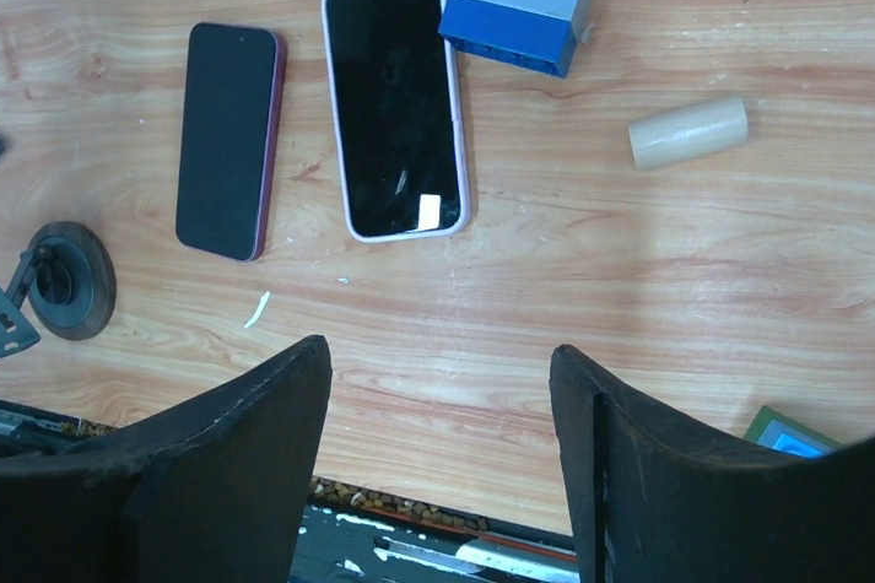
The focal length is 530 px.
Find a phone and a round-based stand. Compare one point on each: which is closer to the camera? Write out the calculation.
Phone: pixel (389, 55), depth ≈ 29.4 cm
Round-based stand: pixel (71, 293), depth ≈ 39.8 cm
Comparison: 29.4 < 39.8
Closer to the camera: phone
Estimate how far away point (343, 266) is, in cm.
33.3
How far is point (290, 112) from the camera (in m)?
0.332
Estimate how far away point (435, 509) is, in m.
0.349
